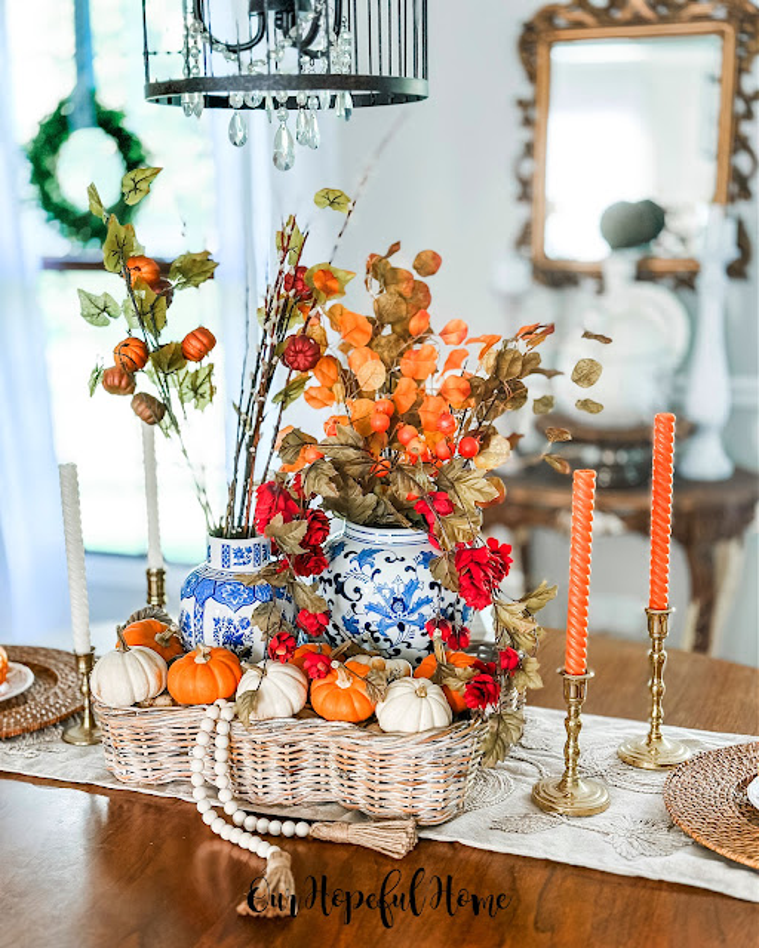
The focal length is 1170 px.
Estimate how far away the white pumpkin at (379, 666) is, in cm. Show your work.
Edge pixels: (346, 661), (412, 671)
Real span: about 7.0 cm
Span in the image = sqrt((412 - 346)^2 + (671 - 661)^2) = 67 px
Depth = focal length * real span / span in the image = 1170 * 7.0 / 67 = 122.2 cm
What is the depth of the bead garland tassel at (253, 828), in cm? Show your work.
Edge pixels: (205, 710), (413, 847)
Real span: about 25.6 cm
Span in the image = sqrt((413 - 205)^2 + (847 - 710)^2) = 249 px
Depth = focal length * real span / span in the image = 1170 * 25.6 / 249 = 120.3 cm
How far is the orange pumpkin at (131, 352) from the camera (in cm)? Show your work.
Edge pixels: (131, 336), (131, 373)
Real span: about 4.0 cm
Span in the image = 373 - 336 = 37 px
Depth = focal length * real span / span in the image = 1170 * 4.0 / 37 = 126.5 cm
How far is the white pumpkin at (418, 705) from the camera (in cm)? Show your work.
Edge pixels: (375, 709), (451, 709)
Real span: about 7.7 cm
Span in the image = 451 - 375 = 76 px
Depth = focal length * real span / span in the image = 1170 * 7.7 / 76 = 118.5 cm
